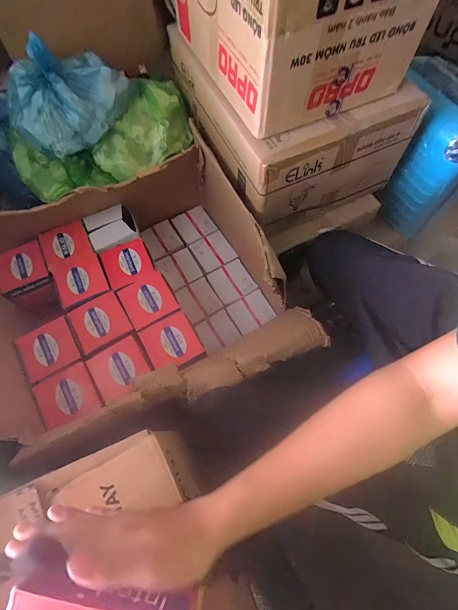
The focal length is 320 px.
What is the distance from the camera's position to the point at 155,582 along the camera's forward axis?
230 mm

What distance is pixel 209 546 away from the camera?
0.253 metres

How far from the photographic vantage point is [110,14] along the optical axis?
2.819 ft

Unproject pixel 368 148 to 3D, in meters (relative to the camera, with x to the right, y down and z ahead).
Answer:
(0.299, -0.335, 0.679)

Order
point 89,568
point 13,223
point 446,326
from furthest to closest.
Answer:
point 13,223 > point 446,326 > point 89,568

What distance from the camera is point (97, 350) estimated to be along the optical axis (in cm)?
73.0

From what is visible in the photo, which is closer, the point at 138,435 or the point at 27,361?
the point at 138,435

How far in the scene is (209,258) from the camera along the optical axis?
1017mm

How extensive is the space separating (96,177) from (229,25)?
478mm

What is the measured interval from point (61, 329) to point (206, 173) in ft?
1.777

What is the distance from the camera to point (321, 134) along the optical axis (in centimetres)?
60.7

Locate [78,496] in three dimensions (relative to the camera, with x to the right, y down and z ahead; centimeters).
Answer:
(-18.3, 23.4, 38.8)

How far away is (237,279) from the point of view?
1006mm

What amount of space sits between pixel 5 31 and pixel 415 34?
94.8 centimetres

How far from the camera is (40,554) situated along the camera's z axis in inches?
8.59

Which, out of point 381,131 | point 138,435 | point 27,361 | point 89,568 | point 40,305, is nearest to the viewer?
point 89,568

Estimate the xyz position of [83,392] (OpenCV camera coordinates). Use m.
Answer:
(-0.319, 0.192, 0.698)

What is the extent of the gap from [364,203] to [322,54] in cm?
41.5

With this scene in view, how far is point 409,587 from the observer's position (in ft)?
2.800

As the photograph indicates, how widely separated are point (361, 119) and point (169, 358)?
0.646m

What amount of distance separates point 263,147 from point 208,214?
1.605 ft

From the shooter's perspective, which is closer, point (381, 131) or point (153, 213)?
point (381, 131)

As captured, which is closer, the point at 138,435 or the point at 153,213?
the point at 138,435
